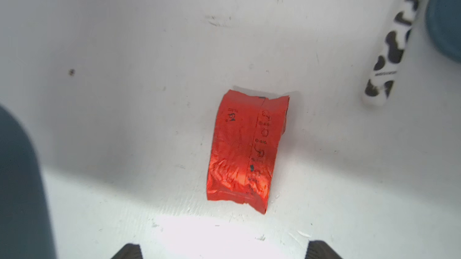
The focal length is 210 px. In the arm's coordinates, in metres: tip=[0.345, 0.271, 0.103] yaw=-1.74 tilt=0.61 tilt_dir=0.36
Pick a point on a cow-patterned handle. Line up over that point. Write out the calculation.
Cow-patterned handle: at (383, 73)
Spot straight below the gripper: (245, 201)
Offset right in the image ≈ 0.100 m
Offset up in the image ≈ 0.095 m
Image right, in the arm's axes = (cos(yaw), sin(yaw)) = (cos(-1.74), sin(-1.74)) = (-0.168, -0.986)
Image up, in the arm's axes = (-sin(yaw), cos(yaw)) = (0.986, -0.168)
Move = offset right * image right + offset up * image up = 0.100 * (-0.168, -0.986) + 0.095 * (0.986, -0.168) = (0.077, -0.115) m
New position = tip + move = (0.345, 0.271) + (0.077, -0.115) = (0.422, 0.156) m
Distance to move = sqrt(0.077^2 + (-0.115)^2) = 0.138 m
Lined up already (within 0.02 m)? 0.138 >= 0.02, so no
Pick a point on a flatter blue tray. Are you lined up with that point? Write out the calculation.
Flatter blue tray: at (449, 13)
Spot straight below the gripper: (245, 201)
Offset right in the image ≈ 0.138 m
Offset up in the image ≈ 0.131 m
Image right, in the arm's axes = (cos(yaw), sin(yaw)) = (cos(-1.74), sin(-1.74)) = (-0.168, -0.986)
Image up, in the arm's axes = (-sin(yaw), cos(yaw)) = (0.986, -0.168)
Move = offset right * image right + offset up * image up = 0.138 * (-0.168, -0.986) + 0.131 * (0.986, -0.168) = (0.106, -0.158) m
New position = tip + move = (0.345, 0.271) + (0.106, -0.158) = (0.451, 0.113) m
Distance to move = sqrt(0.106^2 + (-0.158)^2) = 0.190 m
Lined up (within 0.02 m)? 0.190 >= 0.02, so no
